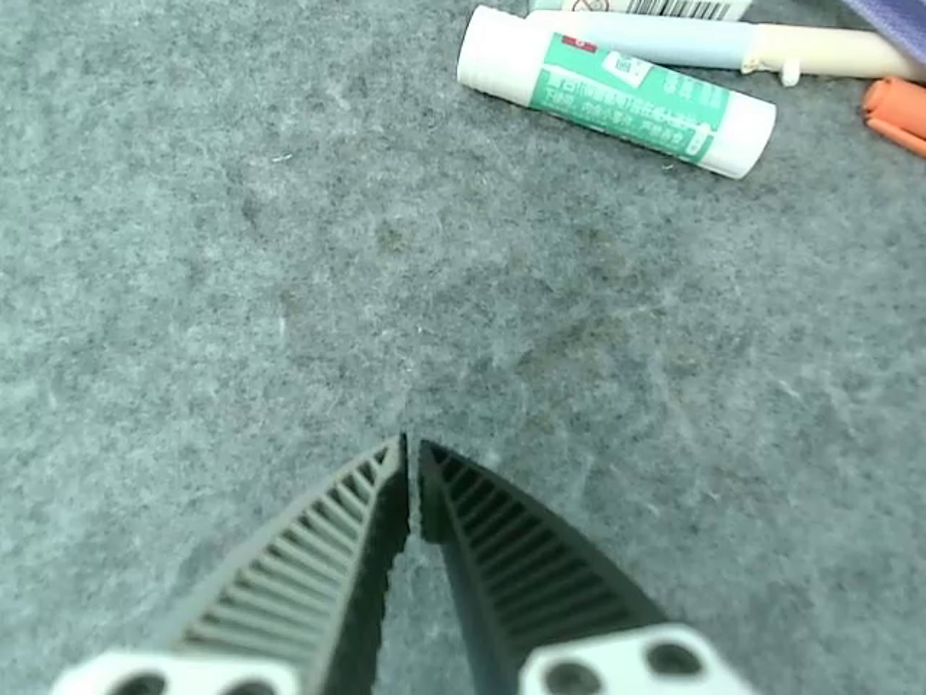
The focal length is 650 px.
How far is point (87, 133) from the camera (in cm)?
16.9
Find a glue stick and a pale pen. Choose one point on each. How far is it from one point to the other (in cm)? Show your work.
Glue stick: at (615, 94), depth ≈ 16.4 cm
Pale pen: at (725, 44), depth ≈ 17.7 cm
Difference across the image ≈ 3.8 cm
Depth difference = 17.7 - 16.4 = 1.3 cm
Straight-line distance = √(difference across the image² + depth difference²) = √(3.8² + 1.3²) = 4.0 cm
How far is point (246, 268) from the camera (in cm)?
16.2
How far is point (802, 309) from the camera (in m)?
0.169
